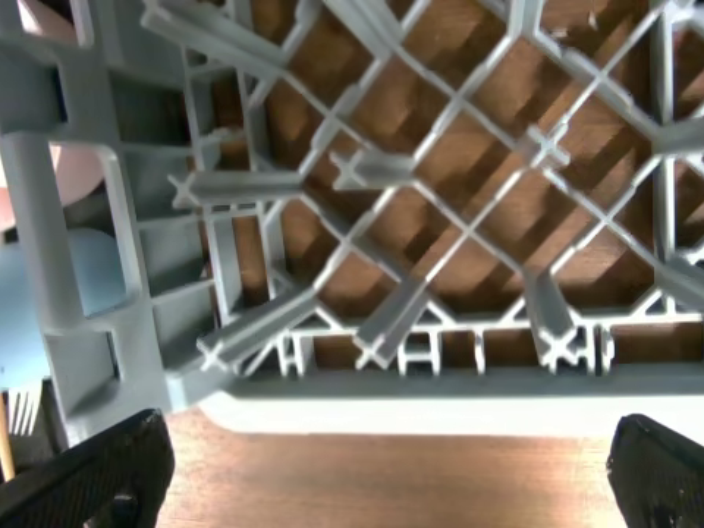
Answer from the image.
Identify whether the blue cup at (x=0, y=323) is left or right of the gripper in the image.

left

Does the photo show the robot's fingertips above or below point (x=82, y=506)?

above

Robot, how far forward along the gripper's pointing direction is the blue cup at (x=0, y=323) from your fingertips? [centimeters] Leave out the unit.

9

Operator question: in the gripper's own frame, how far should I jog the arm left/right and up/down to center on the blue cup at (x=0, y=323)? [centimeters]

left by 16, then down by 3

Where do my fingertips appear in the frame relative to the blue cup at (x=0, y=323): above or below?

below

